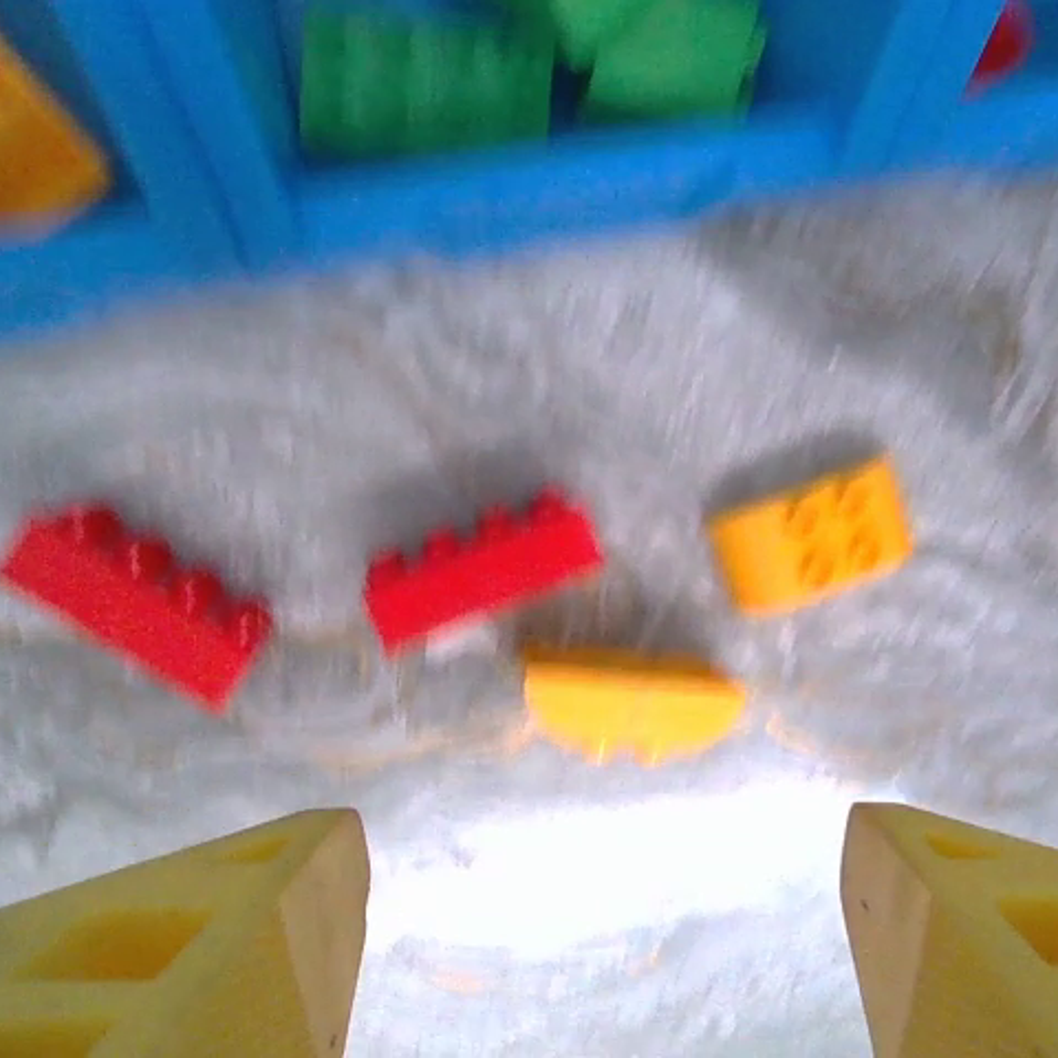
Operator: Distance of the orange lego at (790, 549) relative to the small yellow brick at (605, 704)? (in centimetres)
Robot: 7.1 centimetres
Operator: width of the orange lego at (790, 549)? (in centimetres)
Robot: 3.3 centimetres
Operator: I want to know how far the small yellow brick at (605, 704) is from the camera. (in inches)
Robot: 9.4 inches
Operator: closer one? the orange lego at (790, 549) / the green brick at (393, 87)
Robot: the green brick
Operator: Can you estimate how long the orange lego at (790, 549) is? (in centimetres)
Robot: 5.8 centimetres
